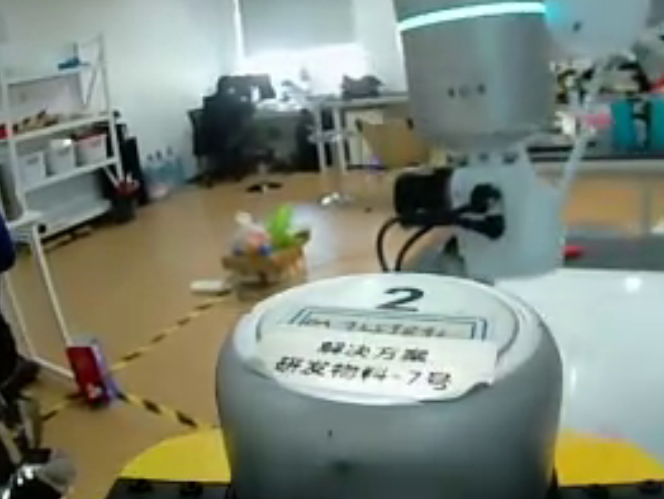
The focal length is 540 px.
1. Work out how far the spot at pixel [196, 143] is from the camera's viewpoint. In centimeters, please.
566.8 centimeters
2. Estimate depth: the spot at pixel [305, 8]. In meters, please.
5.271 meters
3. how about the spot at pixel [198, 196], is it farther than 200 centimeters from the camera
yes
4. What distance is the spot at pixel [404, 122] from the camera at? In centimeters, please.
355.9 centimeters
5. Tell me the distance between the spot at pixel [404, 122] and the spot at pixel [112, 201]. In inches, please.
111.9 inches
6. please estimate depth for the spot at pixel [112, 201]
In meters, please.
4.732 meters
